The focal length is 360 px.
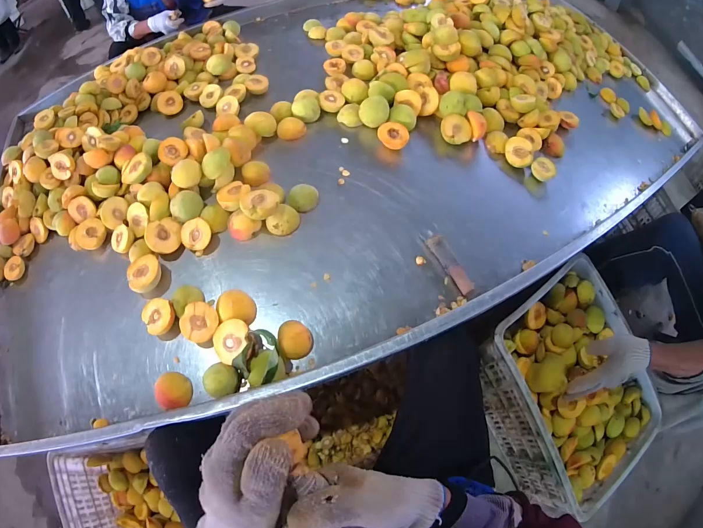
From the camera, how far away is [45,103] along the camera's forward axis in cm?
76.7

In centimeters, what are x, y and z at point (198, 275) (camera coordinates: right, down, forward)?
(-27.0, 2.3, 59.3)

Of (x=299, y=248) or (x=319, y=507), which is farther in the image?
(x=299, y=248)

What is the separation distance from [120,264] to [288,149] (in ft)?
1.525

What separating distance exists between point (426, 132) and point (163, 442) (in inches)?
30.53

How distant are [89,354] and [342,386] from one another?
567 mm

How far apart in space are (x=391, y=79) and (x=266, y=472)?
2.536ft

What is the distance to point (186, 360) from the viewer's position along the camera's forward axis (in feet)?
1.716

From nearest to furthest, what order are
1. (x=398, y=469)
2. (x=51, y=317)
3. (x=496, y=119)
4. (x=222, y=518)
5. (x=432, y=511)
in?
(x=222, y=518), (x=432, y=511), (x=398, y=469), (x=51, y=317), (x=496, y=119)

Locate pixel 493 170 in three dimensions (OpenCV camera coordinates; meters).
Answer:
(0.313, -0.192, 0.710)

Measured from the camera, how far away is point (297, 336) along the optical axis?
1.701 ft

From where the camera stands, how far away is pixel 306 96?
2.345ft

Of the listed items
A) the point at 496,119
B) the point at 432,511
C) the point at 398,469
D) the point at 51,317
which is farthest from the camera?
the point at 496,119

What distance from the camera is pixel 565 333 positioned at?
0.718 meters

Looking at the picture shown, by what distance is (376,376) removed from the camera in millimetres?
845

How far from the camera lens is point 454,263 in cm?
58.3

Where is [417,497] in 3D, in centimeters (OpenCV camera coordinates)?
(6.4, 19.0, 24.6)

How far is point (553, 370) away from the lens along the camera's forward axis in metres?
0.687

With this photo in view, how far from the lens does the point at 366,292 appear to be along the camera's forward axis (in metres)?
0.585

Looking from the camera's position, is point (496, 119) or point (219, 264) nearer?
point (219, 264)

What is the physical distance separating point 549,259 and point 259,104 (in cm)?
72.2

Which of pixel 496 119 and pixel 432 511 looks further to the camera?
pixel 496 119

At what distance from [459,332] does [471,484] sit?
9.33 inches
